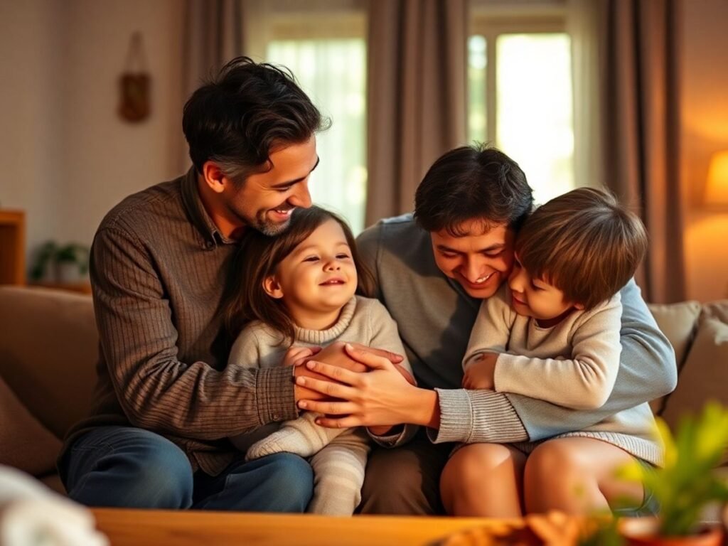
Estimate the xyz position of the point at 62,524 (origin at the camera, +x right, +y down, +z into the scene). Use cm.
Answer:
(-27, 22, 70)

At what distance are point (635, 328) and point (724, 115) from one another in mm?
3429

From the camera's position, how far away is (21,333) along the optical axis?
2182mm

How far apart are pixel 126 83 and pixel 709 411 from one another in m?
4.89

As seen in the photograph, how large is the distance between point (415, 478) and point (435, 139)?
10.9 feet

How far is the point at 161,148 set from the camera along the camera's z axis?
5.11m

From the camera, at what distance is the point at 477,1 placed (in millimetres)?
4789

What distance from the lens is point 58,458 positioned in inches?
69.7

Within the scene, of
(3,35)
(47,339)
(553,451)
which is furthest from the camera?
(3,35)

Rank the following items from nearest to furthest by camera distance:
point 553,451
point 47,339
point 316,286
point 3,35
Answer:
point 553,451 < point 316,286 < point 47,339 < point 3,35

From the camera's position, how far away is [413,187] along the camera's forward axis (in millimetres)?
4742

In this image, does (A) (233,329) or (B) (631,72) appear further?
(B) (631,72)

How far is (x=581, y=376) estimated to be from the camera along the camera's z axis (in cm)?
156

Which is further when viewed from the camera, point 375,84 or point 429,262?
point 375,84

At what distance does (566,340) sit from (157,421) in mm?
871

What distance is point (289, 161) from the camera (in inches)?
69.4

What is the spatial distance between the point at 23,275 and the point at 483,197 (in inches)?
130

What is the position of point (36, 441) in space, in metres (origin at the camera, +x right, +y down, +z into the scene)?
(-0.82, 0.42, 2.01)

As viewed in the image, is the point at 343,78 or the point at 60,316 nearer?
the point at 60,316

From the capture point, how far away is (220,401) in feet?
5.24

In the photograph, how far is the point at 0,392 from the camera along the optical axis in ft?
6.67

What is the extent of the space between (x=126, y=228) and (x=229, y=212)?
0.78 ft

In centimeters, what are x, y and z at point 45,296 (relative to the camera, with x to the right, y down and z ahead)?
(-91, 7, 227)
